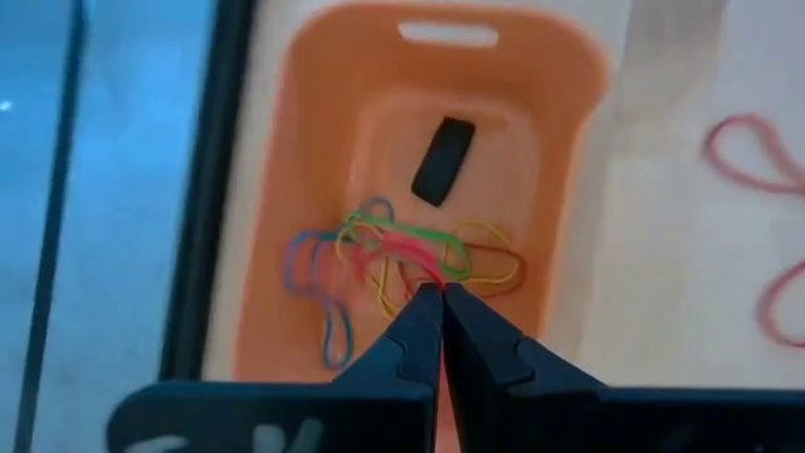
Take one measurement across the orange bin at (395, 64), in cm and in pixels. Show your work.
Actual span ≈ 15.8 cm
Opposite edges: (264, 175), (561, 223)
Span in pixels = sqrt((561 - 264)^2 + (223 - 175)^2) = 301 px
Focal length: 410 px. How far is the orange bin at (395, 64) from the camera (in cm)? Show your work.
Distance = focal length * actual span / span in pixels = 410 * 15.8 / 301 = 21.5 cm
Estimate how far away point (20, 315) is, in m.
0.344
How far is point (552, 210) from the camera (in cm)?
22.9
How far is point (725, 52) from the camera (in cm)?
21.5
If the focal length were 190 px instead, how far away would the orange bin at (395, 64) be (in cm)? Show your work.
Distance = focal length * actual span / span in pixels = 190 * 15.8 / 301 = 10.0 cm
